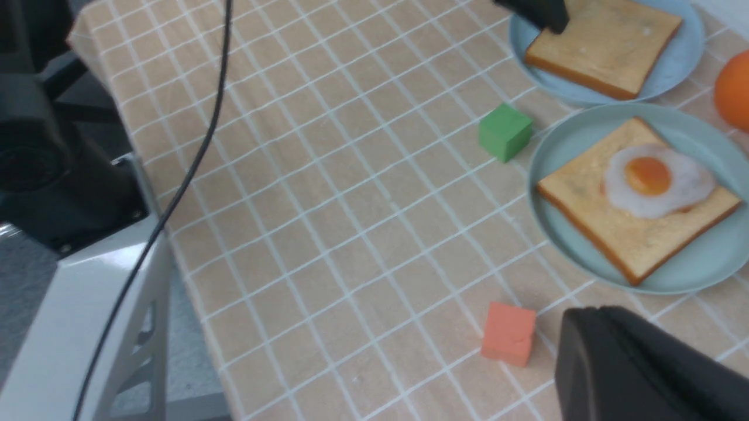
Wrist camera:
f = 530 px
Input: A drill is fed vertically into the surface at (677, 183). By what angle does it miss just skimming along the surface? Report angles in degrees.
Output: 78°
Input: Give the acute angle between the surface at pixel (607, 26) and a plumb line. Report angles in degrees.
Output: 85°
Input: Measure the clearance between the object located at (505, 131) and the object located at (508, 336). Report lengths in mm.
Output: 150 millimetres
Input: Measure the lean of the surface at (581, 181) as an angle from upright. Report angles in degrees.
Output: 88°
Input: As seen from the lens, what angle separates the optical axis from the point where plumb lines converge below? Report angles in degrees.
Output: 30°
